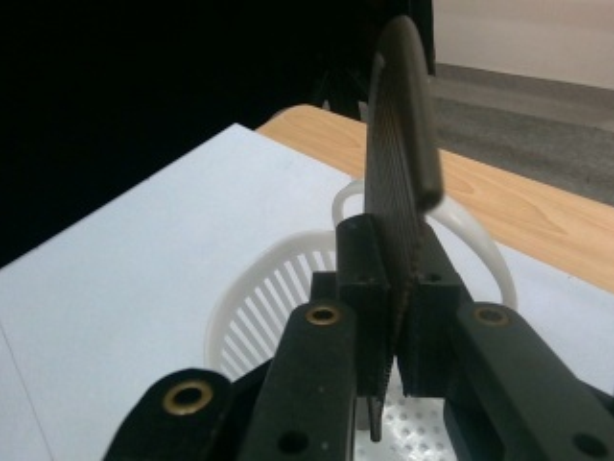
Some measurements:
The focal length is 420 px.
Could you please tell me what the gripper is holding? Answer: A dark comb
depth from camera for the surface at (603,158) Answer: 47.2 in
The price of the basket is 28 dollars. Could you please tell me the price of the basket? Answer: 28 dollars
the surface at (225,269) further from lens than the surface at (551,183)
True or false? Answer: False
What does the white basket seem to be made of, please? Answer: Plastic
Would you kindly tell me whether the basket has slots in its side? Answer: Yes, the basket has slots in its side.
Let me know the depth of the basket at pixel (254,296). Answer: 8.4 in
